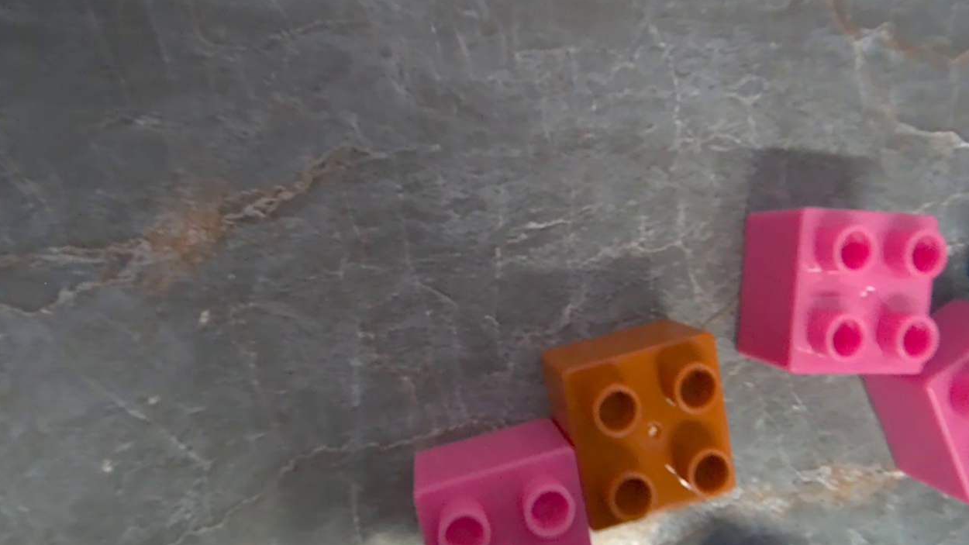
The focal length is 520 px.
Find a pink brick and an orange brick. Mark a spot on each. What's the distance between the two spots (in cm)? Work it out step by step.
Pink brick: at (504, 527), depth: about 9.6 cm
Orange brick: at (639, 422), depth: about 10.3 cm
Gap in the image plane: about 3.2 cm
Depth gap = 10.3 - 9.6 = 0.7 cm
Straight-line distance = sqrt(gap in the image plane^2 + depth gap^2) = sqrt(3.2^2 + 0.7^2) = 3.3 cm
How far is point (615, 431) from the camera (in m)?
0.098
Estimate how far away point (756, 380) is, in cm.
12.8
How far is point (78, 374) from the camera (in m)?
0.104
